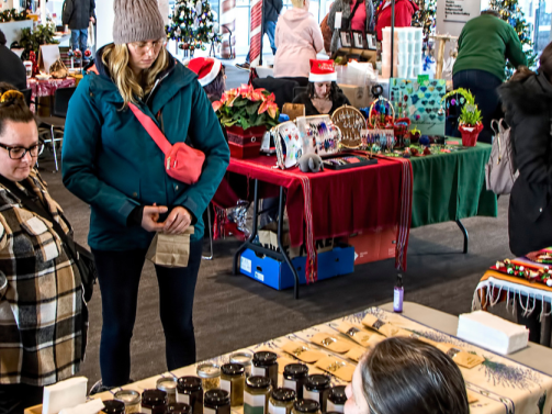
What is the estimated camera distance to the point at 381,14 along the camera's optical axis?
26.6ft

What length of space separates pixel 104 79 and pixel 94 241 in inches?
20.3

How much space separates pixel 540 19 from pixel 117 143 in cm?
945

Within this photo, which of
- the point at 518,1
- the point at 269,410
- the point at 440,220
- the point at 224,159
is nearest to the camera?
the point at 269,410

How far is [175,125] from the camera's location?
2623 millimetres

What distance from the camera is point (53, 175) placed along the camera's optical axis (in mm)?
7174

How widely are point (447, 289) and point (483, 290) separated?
1822 mm

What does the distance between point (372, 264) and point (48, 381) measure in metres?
3.15

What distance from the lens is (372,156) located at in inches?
186

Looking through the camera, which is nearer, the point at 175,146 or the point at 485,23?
the point at 175,146

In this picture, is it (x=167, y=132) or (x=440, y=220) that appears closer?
(x=167, y=132)

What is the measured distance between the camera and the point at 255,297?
449 centimetres

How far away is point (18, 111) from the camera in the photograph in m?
2.14

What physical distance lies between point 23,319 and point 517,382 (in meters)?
1.28

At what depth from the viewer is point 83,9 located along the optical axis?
11494 mm

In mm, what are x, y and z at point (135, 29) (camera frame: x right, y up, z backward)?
(-425, 538, -2478)

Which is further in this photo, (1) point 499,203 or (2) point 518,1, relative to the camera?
(2) point 518,1

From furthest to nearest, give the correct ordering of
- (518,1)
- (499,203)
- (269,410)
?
(518,1)
(499,203)
(269,410)

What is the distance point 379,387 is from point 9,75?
5.55 metres

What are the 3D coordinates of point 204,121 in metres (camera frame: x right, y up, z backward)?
(-0.24, 0.29, -2.75)

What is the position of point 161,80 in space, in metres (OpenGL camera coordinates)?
(-0.36, 0.40, -2.60)

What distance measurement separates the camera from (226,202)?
15.6 feet

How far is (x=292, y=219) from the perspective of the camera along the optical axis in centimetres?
425
